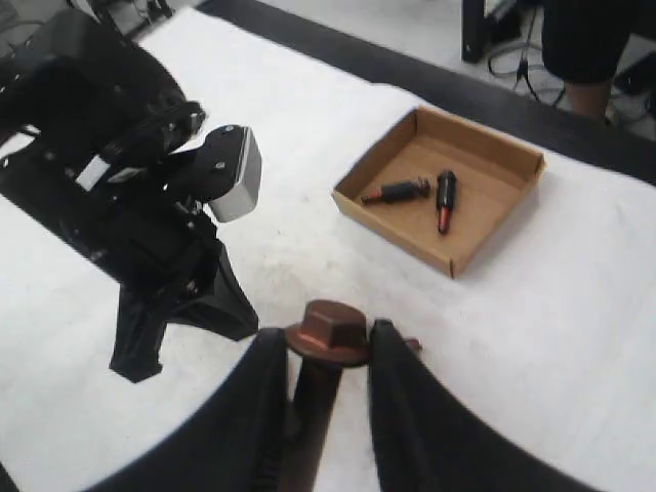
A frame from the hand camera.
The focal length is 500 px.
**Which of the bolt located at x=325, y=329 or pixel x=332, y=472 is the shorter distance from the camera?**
That's the bolt located at x=325, y=329.

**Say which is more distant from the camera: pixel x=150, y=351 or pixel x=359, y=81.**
The more distant is pixel x=359, y=81.

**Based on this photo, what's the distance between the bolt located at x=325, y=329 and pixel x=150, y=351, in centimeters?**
It's about 20.3 cm.

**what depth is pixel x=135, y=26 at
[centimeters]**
Maybe 219.6 cm.

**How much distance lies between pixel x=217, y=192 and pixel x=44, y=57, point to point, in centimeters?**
Close to 10.2 cm.

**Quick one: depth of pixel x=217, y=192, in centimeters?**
Maybe 27.2 cm.

